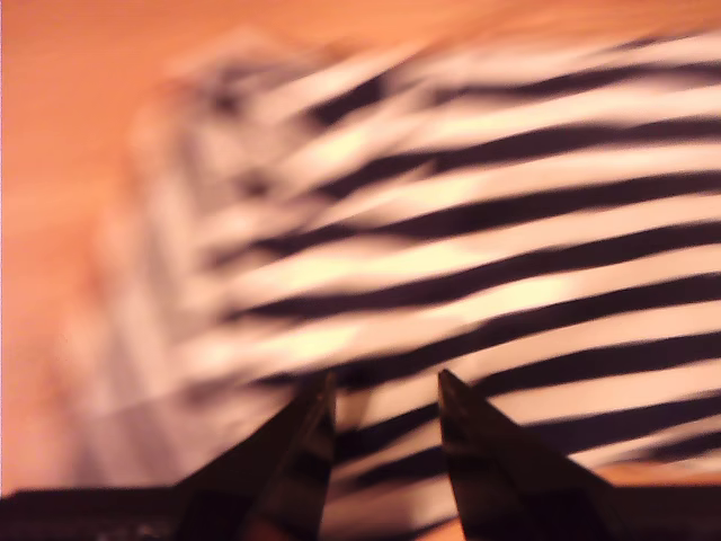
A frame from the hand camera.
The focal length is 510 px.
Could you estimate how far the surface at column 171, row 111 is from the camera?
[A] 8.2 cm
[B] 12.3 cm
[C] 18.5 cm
[C]
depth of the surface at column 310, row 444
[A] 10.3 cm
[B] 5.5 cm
[A]
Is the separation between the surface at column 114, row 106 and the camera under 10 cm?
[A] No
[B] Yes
[A]
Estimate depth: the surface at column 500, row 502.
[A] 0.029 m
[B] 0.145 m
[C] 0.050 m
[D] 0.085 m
[D]
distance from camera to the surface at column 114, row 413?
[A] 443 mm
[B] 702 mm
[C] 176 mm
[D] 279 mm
[C]
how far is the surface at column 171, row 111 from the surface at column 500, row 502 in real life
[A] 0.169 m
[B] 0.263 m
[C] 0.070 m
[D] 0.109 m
[A]
